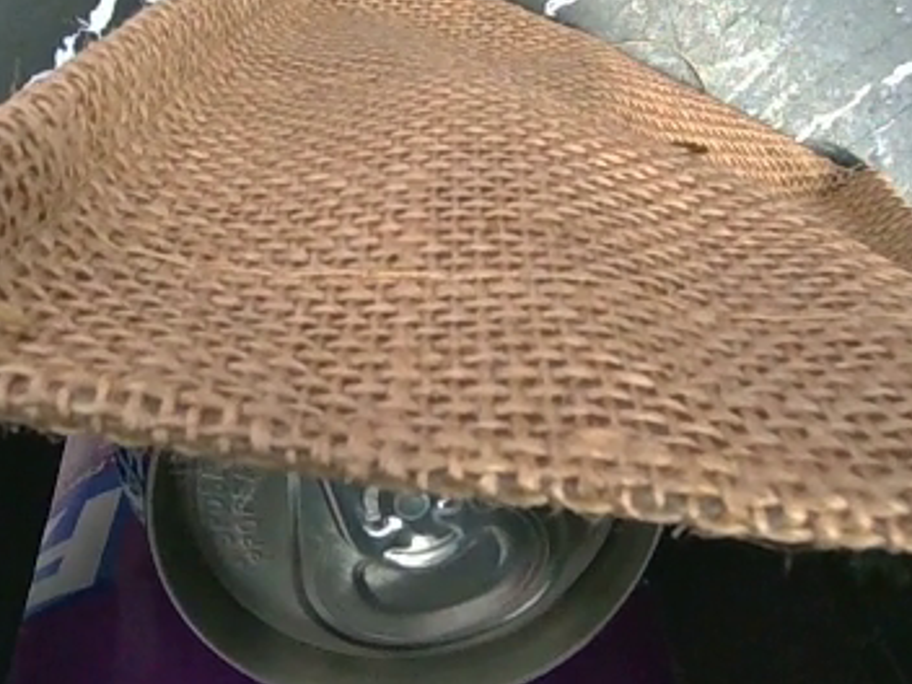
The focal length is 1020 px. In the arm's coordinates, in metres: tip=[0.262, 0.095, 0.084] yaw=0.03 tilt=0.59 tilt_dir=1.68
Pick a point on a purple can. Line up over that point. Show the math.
Purple can: pixel (104, 649)
Going straight down, the gripper lands at: (361, 232)
Gap right in the picture ≈ -0.026 m
Gap up in the picture ≈ -0.024 m
Picture right, in the arm's axes = (cos(yaw), sin(yaw)) = (cos(0.03), sin(0.03)) = (1.000, 0.030)
Picture up, in the arm's axes = (-sin(yaw), cos(yaw)) = (-0.030, 1.000)
Move = gap right * picture right + gap up * picture up = -0.026 * (1.000, 0.030) + (-0.024) * (-0.030, 1.000) = (-0.025, -0.025) m
Goal = tip + move = (0.262, 0.095) + (-0.025, -0.025) = (0.237, 0.070) m
Distance to move = sqrt((-0.025)^2 + (-0.025)^2) = 0.035 m
Already lined up (within 0.02 m)? 0.035 >= 0.02, so no
